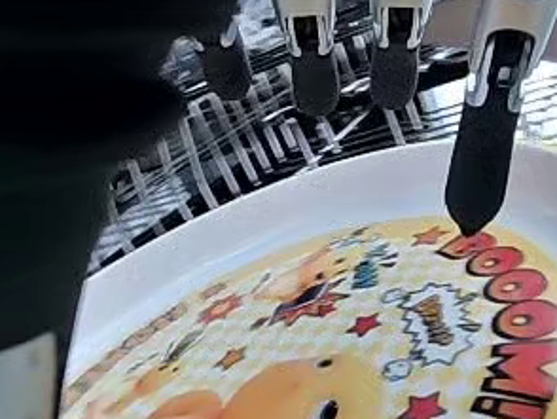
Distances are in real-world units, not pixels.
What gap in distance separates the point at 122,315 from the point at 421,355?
0.15 metres

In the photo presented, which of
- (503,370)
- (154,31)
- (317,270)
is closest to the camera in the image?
(154,31)

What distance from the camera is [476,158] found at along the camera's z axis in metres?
0.14

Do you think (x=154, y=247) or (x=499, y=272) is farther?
(x=154, y=247)

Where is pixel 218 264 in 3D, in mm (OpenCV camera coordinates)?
(-26, 25, 271)

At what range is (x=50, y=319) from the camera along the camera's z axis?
6.4 centimetres

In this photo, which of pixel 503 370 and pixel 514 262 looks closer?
pixel 503 370

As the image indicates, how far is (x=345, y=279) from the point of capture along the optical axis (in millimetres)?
209

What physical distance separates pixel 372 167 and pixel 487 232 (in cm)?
6.3

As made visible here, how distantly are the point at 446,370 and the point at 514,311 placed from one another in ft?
0.08

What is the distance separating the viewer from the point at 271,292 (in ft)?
0.78

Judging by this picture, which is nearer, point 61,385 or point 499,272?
point 61,385

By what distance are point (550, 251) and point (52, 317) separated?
0.463 feet

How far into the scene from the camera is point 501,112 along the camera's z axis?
0.13 metres

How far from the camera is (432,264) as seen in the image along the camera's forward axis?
7.53 inches

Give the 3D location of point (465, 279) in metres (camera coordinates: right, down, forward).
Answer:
(0.057, 0.022, 0.177)

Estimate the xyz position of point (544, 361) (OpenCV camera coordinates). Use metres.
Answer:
(0.063, 0.036, 0.137)

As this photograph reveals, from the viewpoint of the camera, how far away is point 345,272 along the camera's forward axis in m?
0.21

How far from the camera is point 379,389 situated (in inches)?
6.21

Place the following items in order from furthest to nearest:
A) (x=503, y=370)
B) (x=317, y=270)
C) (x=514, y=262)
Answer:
(x=317, y=270) → (x=514, y=262) → (x=503, y=370)

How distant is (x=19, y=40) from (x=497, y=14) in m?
0.10

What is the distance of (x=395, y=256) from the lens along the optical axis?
0.21 meters
